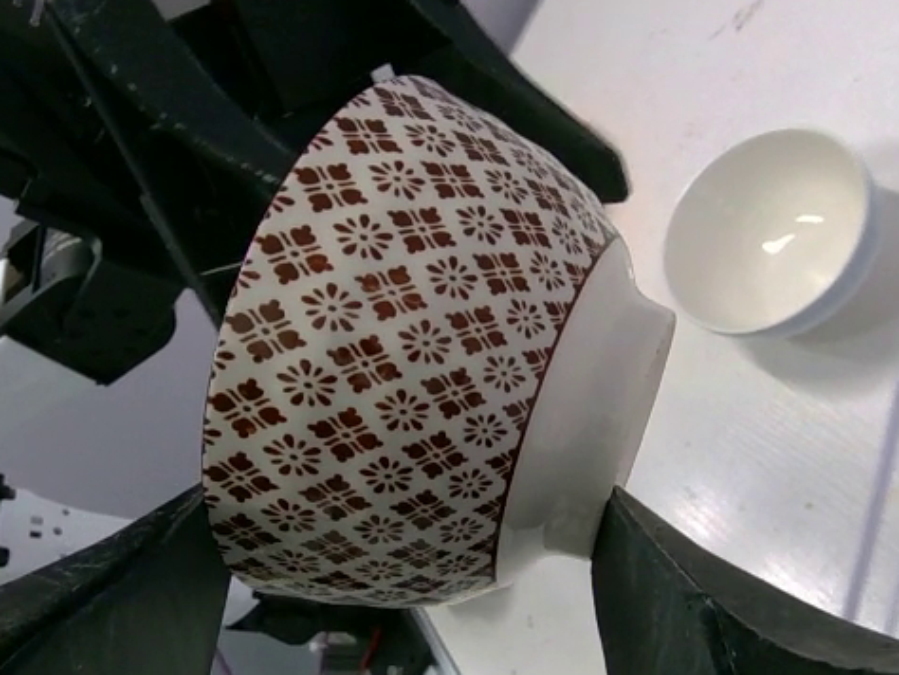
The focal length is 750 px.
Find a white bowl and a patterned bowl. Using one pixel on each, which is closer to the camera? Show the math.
White bowl: at (770, 245), depth ≈ 44.2 cm
Patterned bowl: at (442, 351), depth ≈ 11.6 cm
Depths: 11.6 < 44.2
Answer: patterned bowl
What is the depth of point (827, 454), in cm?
41.3
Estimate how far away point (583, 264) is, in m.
0.129
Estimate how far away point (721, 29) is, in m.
0.535
